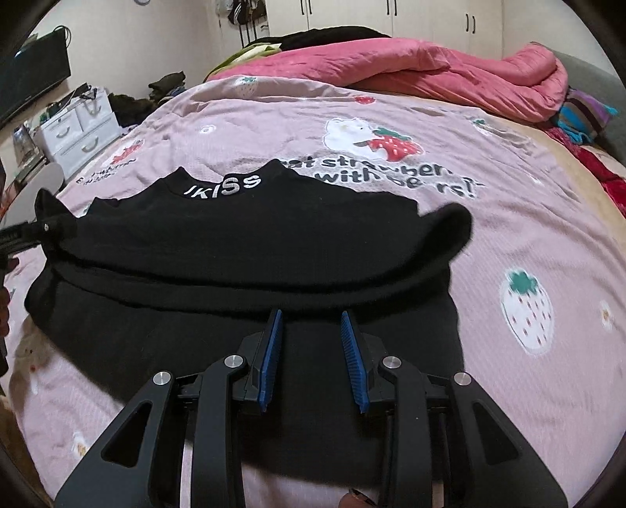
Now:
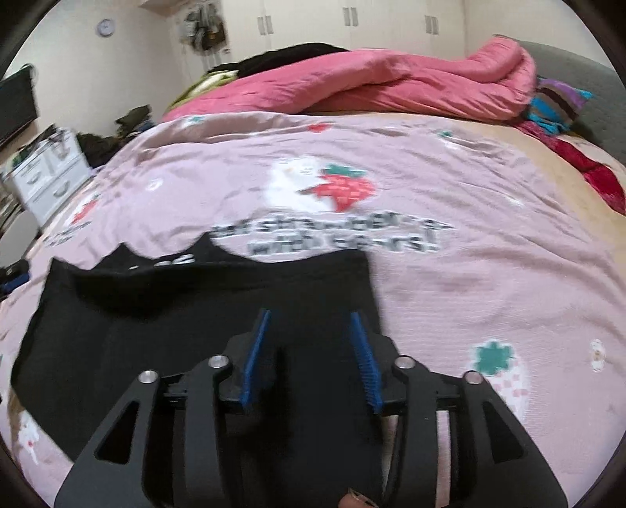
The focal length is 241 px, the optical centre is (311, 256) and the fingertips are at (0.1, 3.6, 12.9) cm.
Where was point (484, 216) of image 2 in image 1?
[510, 184]
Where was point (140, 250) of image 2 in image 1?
[198, 176]
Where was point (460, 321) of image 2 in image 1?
[495, 249]
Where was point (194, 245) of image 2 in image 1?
[262, 169]
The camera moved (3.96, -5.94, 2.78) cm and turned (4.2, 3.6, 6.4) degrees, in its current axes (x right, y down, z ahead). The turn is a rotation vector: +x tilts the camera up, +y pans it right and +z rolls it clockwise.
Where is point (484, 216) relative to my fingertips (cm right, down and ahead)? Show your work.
Match in image 1: (510, 184)
Lens distortion: too large to triangulate
Estimated depth: about 22.0 cm
Right of the camera: about 19.8 cm
Down from the camera: about -4.6 cm
Offset = (right, down, depth) - fingertips = (19.8, -4.6, 22.0) - (0.1, 3.6, 12.9) = (19.7, -8.2, 9.1) cm
If I closed now, would that point be between the fingertips? no
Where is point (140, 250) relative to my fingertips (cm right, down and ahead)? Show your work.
Match in image 1: (198, 176)
Lens distortion: too large to triangulate
Estimated depth: about 24.7 cm
Right of the camera: about -21.5 cm
Down from the camera: about -0.8 cm
Offset = (right, down, depth) - fingertips = (-21.5, -0.8, 24.7) - (0.1, 3.6, 12.9) = (-21.6, -4.4, 11.8) cm
If I closed now, would that point be between the fingertips? no
